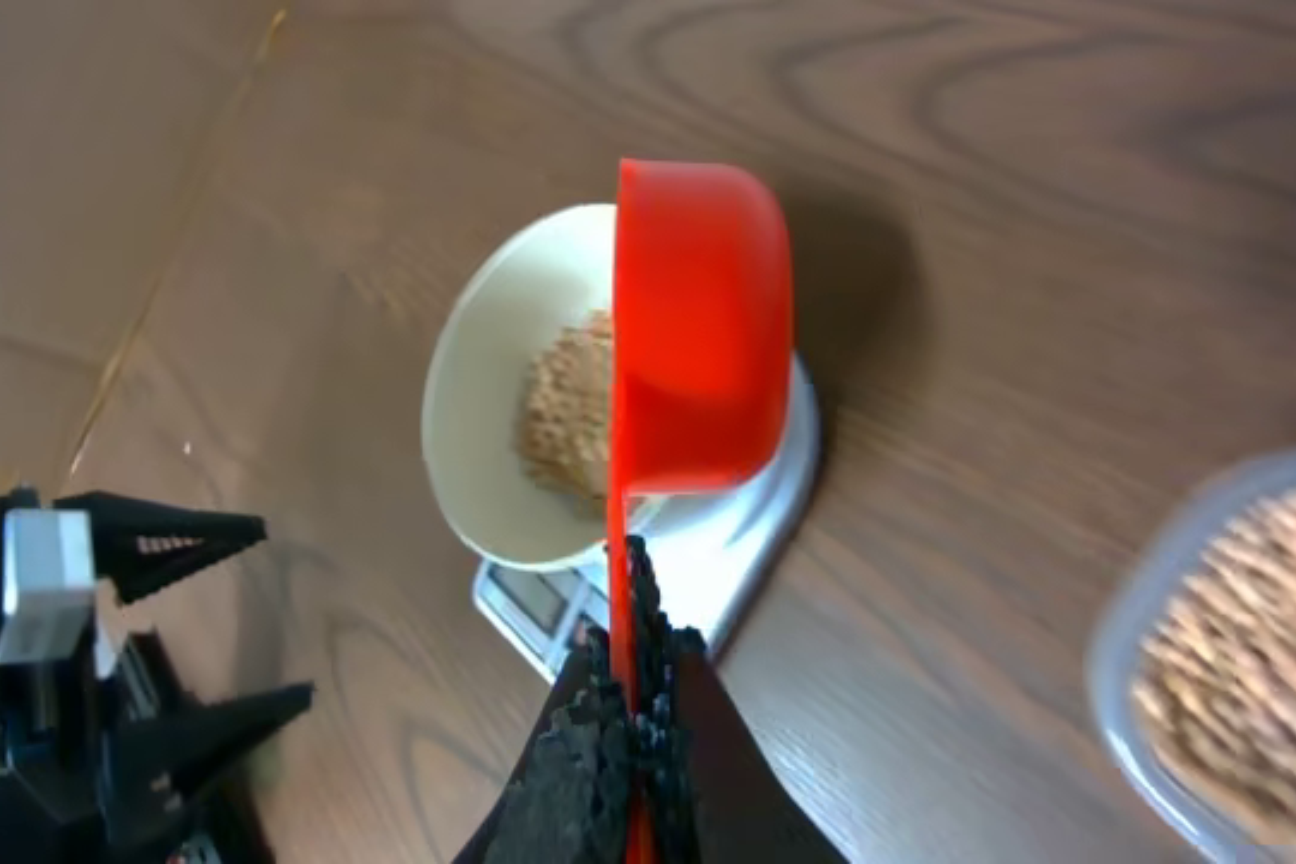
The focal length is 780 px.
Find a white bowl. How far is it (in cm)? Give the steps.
Location: (538, 286)
Opposite edges: (509, 564), (520, 231)
Span in the image = √((520 − 509)² + (564 − 231)²) = 333 px
True span ≈ 15.8 cm
Distance from the camera = focal length × true span ÷ span in the image = 780 × 15.8 ÷ 333 = 37.0 cm
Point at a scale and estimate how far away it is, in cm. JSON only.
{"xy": [714, 550], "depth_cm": 36.1}
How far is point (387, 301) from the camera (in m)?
0.62
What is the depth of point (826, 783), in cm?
33.5
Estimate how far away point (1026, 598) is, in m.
0.31
